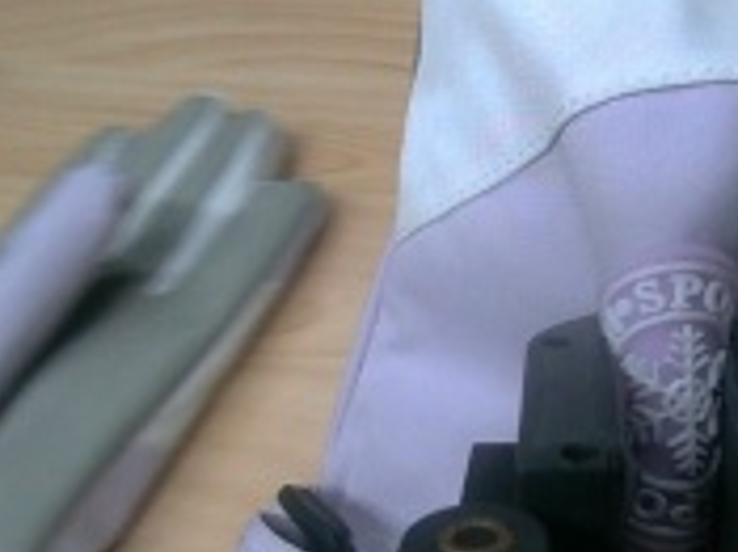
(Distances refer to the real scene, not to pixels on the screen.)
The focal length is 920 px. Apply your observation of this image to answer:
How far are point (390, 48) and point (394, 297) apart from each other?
0.27 m

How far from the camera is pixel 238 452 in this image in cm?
27.7

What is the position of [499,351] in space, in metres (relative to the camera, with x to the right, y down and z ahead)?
(0.017, 0.010, 0.119)

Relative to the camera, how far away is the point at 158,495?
0.915 feet

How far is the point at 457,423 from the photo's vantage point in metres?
0.12

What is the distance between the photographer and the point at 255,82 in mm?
395

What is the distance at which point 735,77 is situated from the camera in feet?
0.30

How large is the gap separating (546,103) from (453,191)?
0.02 meters

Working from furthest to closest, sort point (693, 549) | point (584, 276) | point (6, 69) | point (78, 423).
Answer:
1. point (6, 69)
2. point (78, 423)
3. point (584, 276)
4. point (693, 549)

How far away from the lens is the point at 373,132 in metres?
0.35

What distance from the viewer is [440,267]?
11.9cm

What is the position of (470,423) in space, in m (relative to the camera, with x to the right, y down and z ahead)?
(0.014, 0.020, 0.122)

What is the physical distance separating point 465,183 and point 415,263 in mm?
14

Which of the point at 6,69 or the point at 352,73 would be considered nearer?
the point at 352,73

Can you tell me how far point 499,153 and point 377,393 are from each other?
0.127 feet

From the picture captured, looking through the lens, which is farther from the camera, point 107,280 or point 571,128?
point 107,280

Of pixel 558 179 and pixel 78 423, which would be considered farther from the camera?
pixel 78 423

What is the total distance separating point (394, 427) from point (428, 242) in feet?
0.09

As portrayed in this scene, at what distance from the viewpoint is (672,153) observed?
0.305ft

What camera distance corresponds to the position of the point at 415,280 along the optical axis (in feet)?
0.40

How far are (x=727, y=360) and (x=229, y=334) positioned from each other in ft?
0.70

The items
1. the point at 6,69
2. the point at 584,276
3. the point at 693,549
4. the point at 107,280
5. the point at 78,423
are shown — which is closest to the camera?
the point at 693,549

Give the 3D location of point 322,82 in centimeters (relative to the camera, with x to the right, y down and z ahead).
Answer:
(-1.5, -7.5, 37.7)
